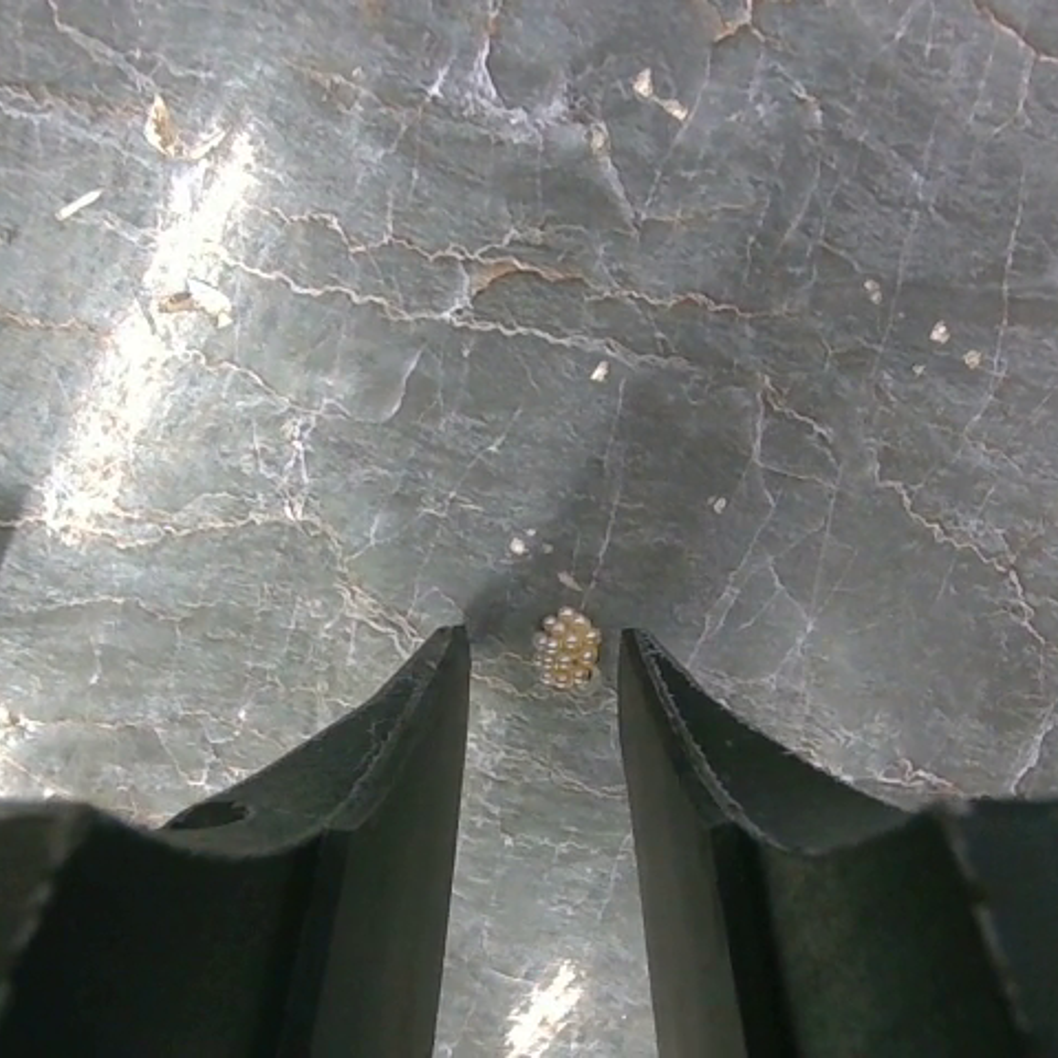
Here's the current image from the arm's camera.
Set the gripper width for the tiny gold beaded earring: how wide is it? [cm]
1.2 centimetres

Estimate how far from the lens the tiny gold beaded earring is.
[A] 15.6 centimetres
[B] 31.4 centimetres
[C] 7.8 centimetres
[A] 15.6 centimetres

